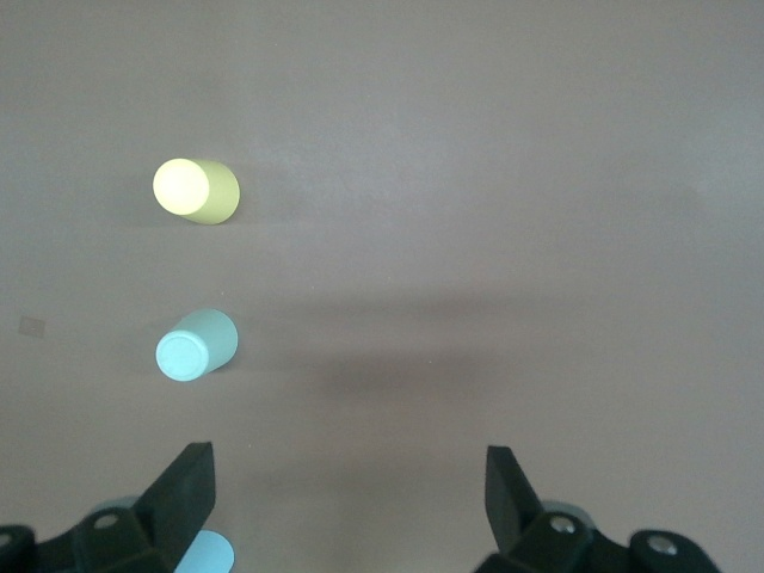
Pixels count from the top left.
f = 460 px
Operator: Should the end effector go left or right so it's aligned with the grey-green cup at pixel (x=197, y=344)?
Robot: left
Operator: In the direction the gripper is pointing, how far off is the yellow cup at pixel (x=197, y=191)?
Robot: 32 cm
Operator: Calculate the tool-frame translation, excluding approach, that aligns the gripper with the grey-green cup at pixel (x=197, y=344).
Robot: 18 cm left and 4 cm down
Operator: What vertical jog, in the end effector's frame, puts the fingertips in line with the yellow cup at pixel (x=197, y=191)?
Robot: 12 cm up
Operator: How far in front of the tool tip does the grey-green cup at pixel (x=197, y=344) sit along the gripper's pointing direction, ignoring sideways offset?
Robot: 32 cm
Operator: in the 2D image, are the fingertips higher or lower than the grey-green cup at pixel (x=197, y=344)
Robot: lower
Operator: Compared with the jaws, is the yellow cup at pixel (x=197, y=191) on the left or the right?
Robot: left
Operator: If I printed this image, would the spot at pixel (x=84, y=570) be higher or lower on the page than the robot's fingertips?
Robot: lower
